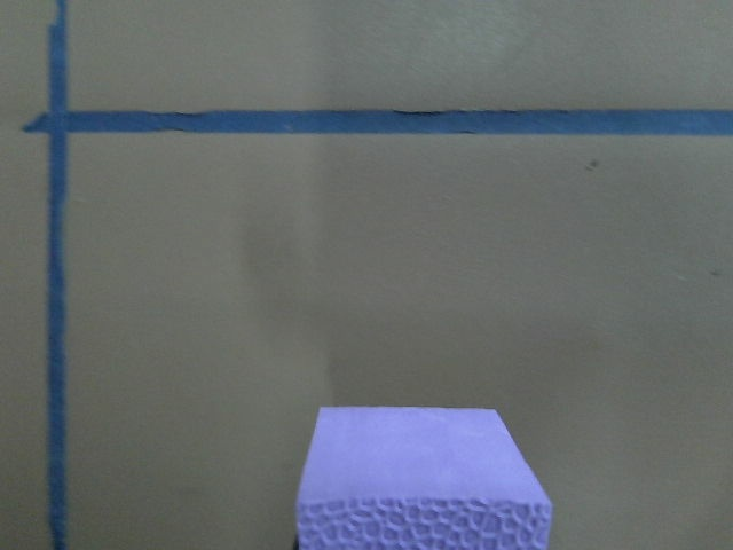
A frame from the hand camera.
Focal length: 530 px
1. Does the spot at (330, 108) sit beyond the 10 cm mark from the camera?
Yes.
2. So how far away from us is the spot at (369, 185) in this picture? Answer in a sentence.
The spot at (369, 185) is at a depth of 23.3 cm.
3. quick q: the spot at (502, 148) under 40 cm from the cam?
Yes.
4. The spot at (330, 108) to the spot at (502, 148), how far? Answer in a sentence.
The 3D distance between the spot at (330, 108) and the spot at (502, 148) comes to 7.7 cm.
